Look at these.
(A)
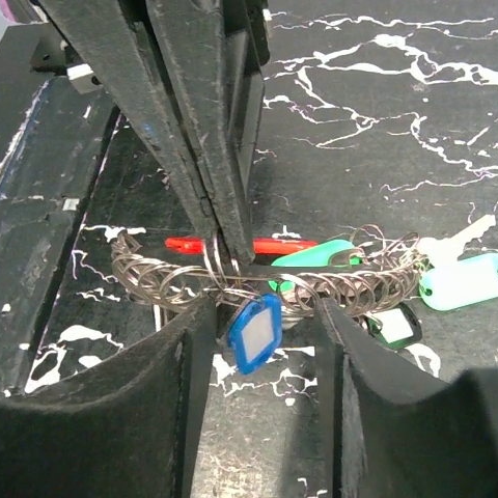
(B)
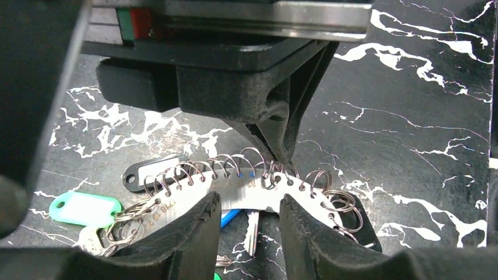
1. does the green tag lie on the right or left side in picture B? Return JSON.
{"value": "left"}
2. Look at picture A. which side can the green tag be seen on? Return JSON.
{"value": "right"}
